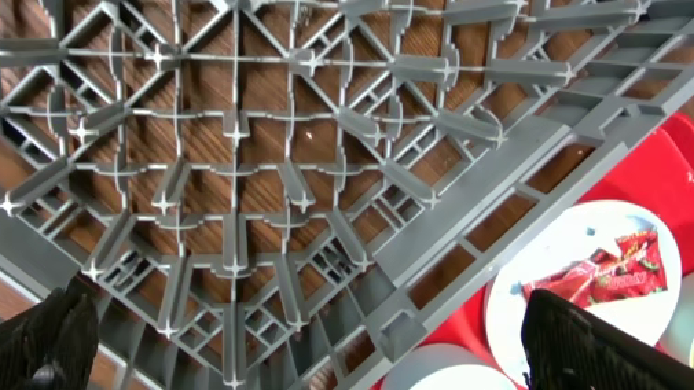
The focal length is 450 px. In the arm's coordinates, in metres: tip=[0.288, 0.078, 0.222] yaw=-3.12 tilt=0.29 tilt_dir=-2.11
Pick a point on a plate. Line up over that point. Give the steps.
Plate: at (586, 230)
Going straight down, the gripper lands at: (256, 135)
Offset right in the image ~ 0.267 m
Offset up in the image ~ -0.081 m
Image right, in the arm's axes = (cos(yaw), sin(yaw)) = (cos(-3.12), sin(-3.12)) = (-1.000, -0.022)
Image up, in the arm's axes = (-sin(yaw), cos(yaw)) = (0.022, -1.000)
Move = offset right * image right + offset up * image up = 0.267 * (-1.000, -0.022) + (-0.081) * (0.022, -1.000) = (-0.269, 0.075) m
Goal = tip + move = (0.288, 0.078) + (-0.269, 0.075) = (0.019, 0.153) m
Length of the move = sqrt((-0.269)**2 + 0.075**2) = 0.279 m
Lined up to begin with (within 0.02 m)? 0.279 >= 0.02, so no
